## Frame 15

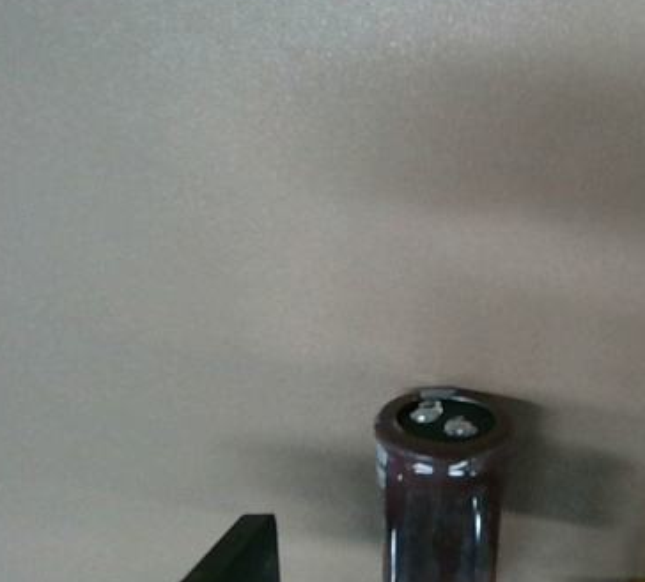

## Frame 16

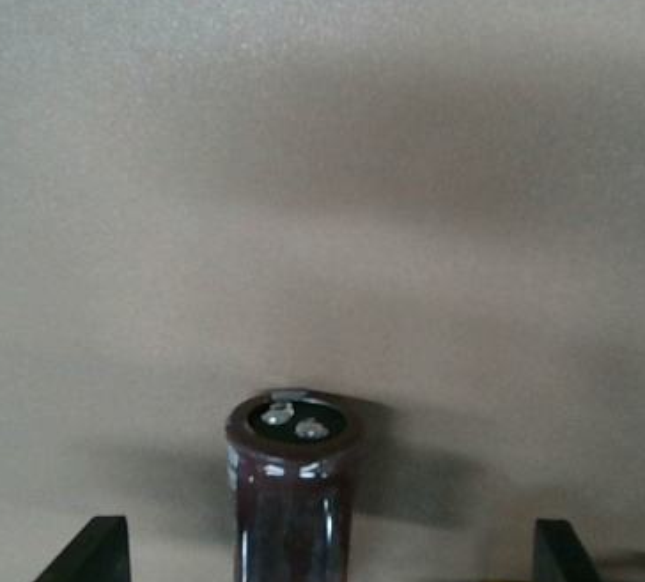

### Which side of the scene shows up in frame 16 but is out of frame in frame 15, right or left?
Right

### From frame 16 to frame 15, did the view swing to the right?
No

